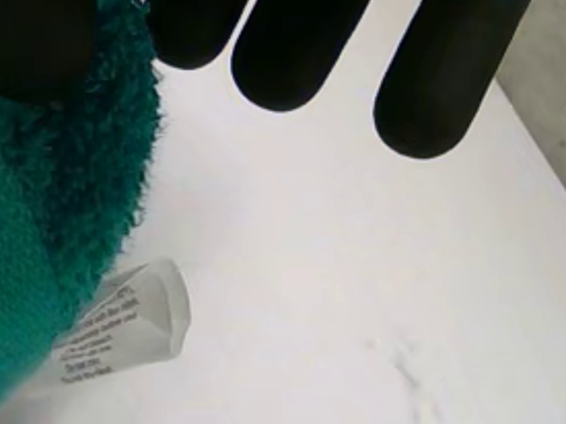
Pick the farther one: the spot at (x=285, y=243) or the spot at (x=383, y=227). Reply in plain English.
The spot at (x=383, y=227), by depth.
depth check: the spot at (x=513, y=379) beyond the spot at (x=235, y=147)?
yes
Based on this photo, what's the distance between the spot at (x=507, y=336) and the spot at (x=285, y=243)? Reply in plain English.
They're about 189 mm apart.
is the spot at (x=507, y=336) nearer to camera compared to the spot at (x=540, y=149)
yes
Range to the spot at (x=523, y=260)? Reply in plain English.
Looks like 571 mm.
